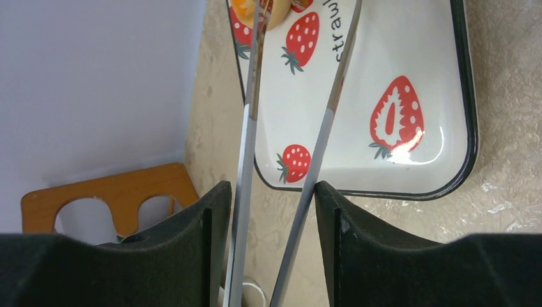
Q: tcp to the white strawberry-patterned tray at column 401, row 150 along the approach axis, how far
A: About 59 millimeters
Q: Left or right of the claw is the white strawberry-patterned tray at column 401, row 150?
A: Right
